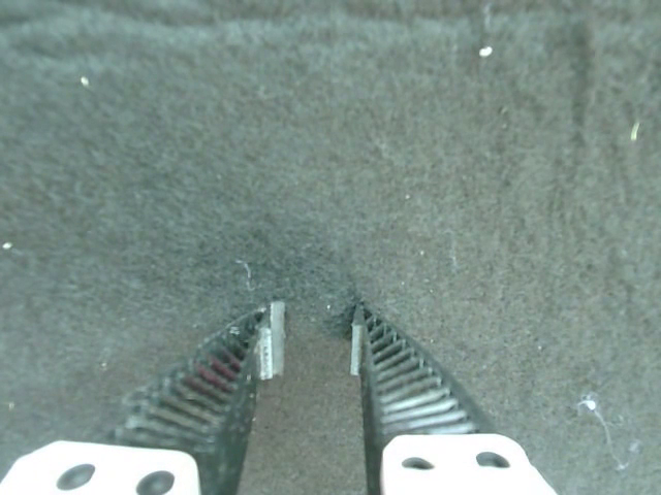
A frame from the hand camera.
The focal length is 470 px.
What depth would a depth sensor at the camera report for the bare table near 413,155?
Approximately 14.7 centimetres
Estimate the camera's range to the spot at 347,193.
Approximately 14.9 centimetres
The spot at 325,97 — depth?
Approximately 14.1 centimetres
